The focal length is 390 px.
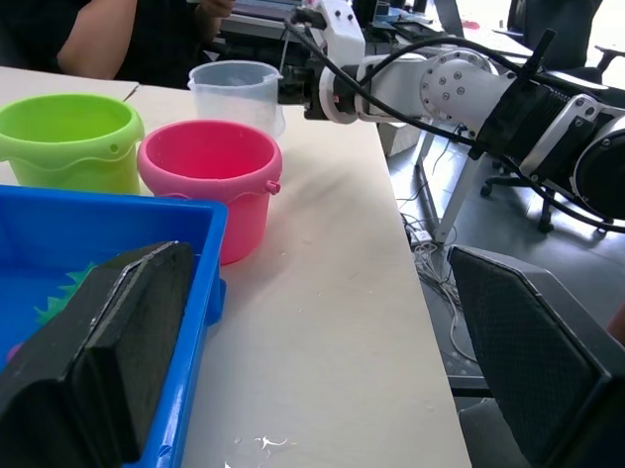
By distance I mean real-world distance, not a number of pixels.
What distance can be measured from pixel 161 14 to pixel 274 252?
75.5cm

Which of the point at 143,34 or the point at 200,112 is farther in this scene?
the point at 143,34

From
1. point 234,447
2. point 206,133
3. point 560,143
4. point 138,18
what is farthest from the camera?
point 138,18

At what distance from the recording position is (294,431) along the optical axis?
0.764 ft

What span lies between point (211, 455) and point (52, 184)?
24.1 cm

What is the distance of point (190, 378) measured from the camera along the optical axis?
6.94 inches

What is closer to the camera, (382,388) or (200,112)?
(382,388)

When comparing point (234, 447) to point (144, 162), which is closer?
point (234, 447)

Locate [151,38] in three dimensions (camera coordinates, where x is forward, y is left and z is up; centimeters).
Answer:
(84.4, 35.5, 43.1)

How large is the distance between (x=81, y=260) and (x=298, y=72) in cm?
28.2

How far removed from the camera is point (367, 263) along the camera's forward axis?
37.0cm

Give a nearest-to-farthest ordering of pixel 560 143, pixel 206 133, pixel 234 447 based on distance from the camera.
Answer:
pixel 234 447 → pixel 560 143 → pixel 206 133

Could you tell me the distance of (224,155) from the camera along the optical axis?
37.3cm

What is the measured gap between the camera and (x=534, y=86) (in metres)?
0.296

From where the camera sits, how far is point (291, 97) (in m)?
0.443

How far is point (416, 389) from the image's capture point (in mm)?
266

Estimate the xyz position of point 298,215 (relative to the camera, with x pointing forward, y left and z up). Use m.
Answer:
(0.420, 0.015, 0.020)

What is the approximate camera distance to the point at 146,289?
67 millimetres

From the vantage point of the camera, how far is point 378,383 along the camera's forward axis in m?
0.266

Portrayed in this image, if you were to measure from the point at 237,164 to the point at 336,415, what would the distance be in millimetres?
242

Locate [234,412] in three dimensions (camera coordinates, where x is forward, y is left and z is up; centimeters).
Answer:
(23.8, 4.8, -11.0)

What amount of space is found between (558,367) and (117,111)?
1.388 feet

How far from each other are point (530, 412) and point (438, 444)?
200 millimetres
